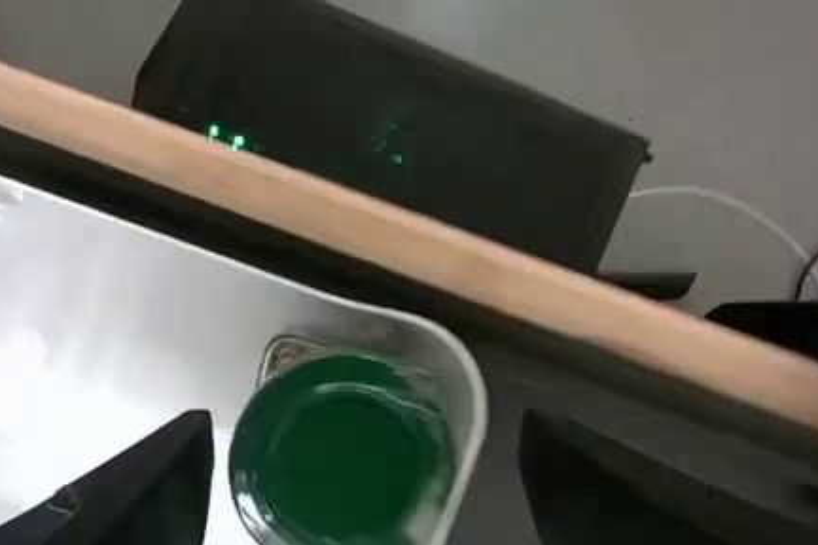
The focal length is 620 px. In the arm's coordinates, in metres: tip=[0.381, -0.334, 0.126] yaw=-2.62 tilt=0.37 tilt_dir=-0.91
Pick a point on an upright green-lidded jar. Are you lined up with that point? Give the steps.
Upright green-lidded jar: at (339, 466)
Where the gripper would land: (379, 432)
Gap right in the image ≈ -0.008 m
Gap up in the image ≈ -0.007 m
Image right, in the arm's axes = (cos(yaw), sin(yaw)) = (cos(-2.62), sin(-2.62)) = (-0.867, -0.498)
Image up, in the arm's axes = (-sin(yaw), cos(yaw)) = (0.498, -0.867)
Move = gap right × image right + gap up × image up = -0.008 × (-0.867, -0.498) + (-0.007) × (0.498, -0.867) = (0.003, 0.010) m
Goal = tip + move = (0.381, -0.334) + (0.003, 0.010) = (0.384, -0.324) m
Distance to move = √(0.003² + 0.010²) = 0.010 m
Lined up (within 0.02 m)? 0.010 < 0.02, so yes
